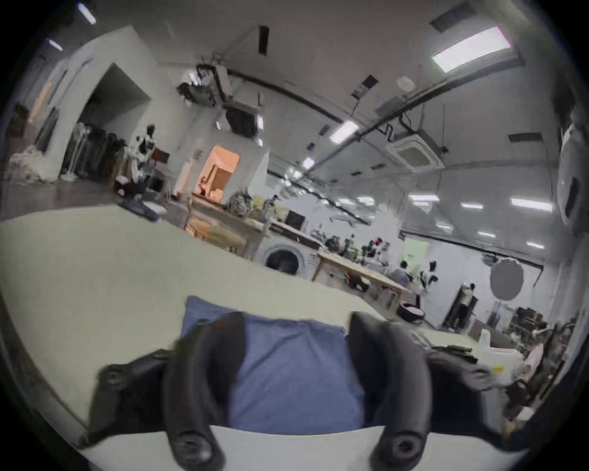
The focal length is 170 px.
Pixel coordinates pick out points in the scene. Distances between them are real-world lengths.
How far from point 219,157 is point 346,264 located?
6.55 m

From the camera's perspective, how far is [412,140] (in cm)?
251.4

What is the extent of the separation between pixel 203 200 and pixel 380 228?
6803 mm

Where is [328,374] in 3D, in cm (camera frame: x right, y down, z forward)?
(10.3, 42.4, 41.9)

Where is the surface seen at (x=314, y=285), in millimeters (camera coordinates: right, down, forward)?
(153, 376, 1294)

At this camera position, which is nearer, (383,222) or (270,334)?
(270,334)

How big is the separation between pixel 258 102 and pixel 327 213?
6.59 meters

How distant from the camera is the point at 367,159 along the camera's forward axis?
7616 mm

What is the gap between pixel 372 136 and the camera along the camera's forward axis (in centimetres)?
574.9

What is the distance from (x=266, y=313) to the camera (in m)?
0.64

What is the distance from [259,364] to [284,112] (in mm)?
8563

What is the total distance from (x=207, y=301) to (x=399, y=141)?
395.3 centimetres

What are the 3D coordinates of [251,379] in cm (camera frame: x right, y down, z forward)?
(-10.3, 33.7, 31.2)

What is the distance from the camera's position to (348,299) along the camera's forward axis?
128.8 centimetres

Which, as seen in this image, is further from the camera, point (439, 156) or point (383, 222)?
point (383, 222)

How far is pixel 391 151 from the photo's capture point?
326.2 cm

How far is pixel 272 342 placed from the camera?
47.8cm

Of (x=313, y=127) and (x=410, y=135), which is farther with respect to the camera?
(x=313, y=127)

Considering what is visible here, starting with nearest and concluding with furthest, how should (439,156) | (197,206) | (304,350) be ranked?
(304,350) → (197,206) → (439,156)

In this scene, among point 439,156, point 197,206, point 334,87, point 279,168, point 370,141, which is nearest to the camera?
point 197,206

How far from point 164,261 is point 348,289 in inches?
174.43

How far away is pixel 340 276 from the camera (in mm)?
5423

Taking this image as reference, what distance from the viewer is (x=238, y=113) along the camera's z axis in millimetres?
4449
